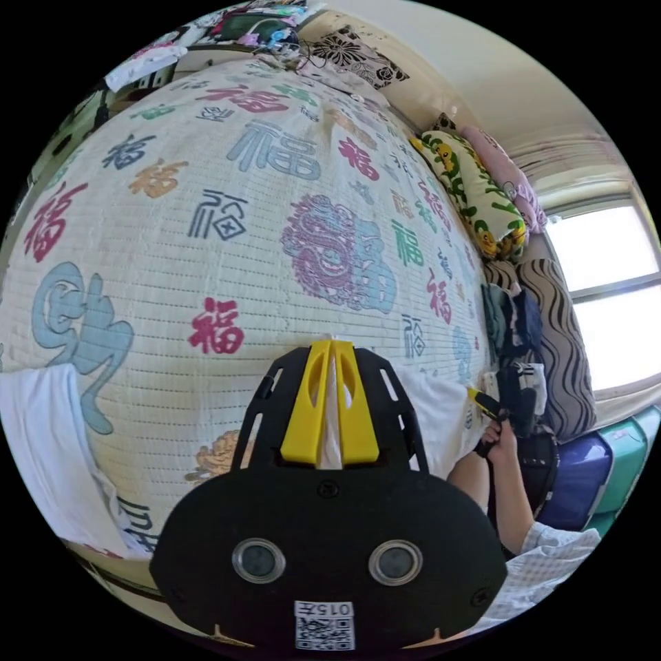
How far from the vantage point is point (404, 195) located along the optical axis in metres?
0.351

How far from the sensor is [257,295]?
154 millimetres

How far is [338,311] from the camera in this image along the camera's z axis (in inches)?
7.87

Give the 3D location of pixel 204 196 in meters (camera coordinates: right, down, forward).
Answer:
(-0.121, -0.133, 0.129)

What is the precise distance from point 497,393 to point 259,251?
67.5 centimetres

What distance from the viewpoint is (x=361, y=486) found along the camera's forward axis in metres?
0.046

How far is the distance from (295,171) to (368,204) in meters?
0.130

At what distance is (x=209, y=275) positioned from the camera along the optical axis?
0.132 metres

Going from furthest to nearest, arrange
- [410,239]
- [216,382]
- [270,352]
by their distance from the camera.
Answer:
[410,239] → [270,352] → [216,382]

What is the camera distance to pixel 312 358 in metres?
0.105

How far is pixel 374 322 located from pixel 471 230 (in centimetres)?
98.6

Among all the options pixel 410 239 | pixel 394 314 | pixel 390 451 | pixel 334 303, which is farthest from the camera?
pixel 410 239

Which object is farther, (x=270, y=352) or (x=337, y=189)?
(x=337, y=189)

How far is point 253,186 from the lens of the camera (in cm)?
15.8

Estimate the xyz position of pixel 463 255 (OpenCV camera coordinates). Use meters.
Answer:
(0.450, -0.282, 0.544)

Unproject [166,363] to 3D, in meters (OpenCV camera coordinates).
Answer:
(-0.120, 0.018, 0.108)

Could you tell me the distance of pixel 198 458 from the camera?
0.108 meters

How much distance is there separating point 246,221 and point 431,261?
347mm

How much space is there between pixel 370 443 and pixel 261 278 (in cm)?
15.1

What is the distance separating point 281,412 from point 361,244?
9.12 inches

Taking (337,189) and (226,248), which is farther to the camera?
(337,189)

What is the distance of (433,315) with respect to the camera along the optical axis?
1.041 feet

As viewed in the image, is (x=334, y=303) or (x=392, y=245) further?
(x=392, y=245)
